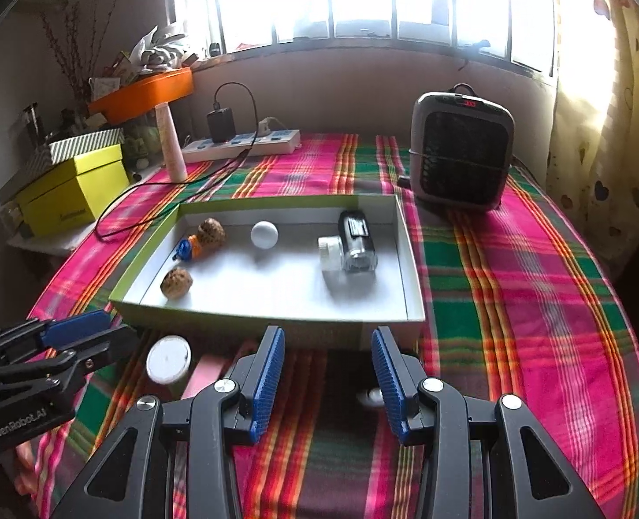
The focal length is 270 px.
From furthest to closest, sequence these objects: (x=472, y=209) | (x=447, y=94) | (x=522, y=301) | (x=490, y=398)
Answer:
(x=472, y=209), (x=447, y=94), (x=522, y=301), (x=490, y=398)

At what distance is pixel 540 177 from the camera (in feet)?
1.67

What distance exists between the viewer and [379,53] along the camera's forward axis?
1.496ft

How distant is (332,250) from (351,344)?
0.08m

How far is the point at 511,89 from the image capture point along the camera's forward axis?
415mm

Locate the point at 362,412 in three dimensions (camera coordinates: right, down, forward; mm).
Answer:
(26, 92, 143)

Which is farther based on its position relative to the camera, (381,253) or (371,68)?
(371,68)

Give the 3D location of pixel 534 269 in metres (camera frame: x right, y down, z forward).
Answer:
(0.219, 0.009, 0.212)

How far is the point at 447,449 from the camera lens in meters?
0.05

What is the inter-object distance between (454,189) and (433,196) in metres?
0.03

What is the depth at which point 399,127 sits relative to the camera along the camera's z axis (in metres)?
0.55

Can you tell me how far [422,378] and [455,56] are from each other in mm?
649

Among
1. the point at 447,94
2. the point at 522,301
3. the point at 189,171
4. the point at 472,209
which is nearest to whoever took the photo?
the point at 522,301

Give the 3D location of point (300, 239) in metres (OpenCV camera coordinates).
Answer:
(-0.019, -0.020, 0.265)

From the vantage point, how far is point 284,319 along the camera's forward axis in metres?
0.15

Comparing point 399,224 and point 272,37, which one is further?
point 272,37

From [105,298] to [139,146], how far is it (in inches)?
18.50

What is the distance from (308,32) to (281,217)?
529 millimetres

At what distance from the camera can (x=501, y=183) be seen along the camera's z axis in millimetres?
244

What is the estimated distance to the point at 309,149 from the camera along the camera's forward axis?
1.530 feet

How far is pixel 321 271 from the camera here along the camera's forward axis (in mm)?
231

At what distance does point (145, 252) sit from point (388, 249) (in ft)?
0.76

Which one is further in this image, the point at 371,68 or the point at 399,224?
the point at 371,68
